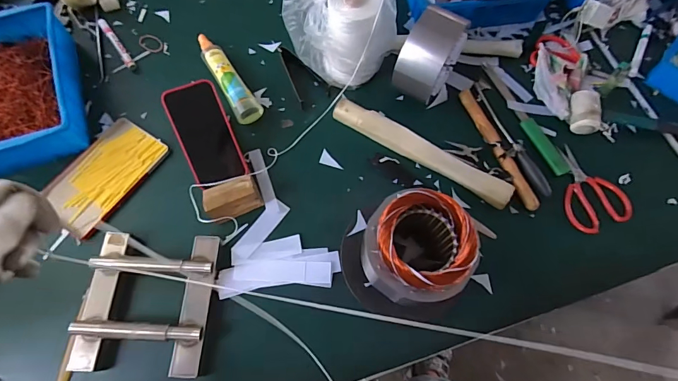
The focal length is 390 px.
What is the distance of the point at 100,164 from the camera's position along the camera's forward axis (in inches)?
26.14

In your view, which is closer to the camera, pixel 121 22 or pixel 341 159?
pixel 341 159

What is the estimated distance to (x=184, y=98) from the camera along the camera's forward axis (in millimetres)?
748

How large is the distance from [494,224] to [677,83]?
432mm

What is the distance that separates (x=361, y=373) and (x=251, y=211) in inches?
11.65

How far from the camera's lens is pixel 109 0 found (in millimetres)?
793

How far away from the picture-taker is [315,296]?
23.34 inches

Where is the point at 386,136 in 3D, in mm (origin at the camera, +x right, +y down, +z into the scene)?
(83, -94, 670)

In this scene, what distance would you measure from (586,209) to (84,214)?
818mm

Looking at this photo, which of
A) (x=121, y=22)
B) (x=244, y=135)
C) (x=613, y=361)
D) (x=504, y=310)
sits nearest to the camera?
(x=613, y=361)

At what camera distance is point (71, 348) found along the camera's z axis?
1.803 ft

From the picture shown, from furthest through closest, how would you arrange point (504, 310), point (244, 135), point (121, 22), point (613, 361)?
point (121, 22) > point (244, 135) > point (504, 310) > point (613, 361)

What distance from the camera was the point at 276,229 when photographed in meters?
0.633

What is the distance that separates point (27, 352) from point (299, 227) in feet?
1.374

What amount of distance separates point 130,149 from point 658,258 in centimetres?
88.3

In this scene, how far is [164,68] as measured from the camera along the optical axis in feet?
2.467

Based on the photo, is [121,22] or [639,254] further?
[121,22]

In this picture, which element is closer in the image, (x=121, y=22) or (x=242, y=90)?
(x=242, y=90)

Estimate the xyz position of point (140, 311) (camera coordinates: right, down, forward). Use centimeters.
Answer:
(-28.9, 17.7, 57.0)

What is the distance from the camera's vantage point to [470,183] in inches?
25.11

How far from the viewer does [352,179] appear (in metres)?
0.666

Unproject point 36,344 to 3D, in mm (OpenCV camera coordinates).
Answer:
(-431, 220, 560)

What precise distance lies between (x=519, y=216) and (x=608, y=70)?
0.348 meters
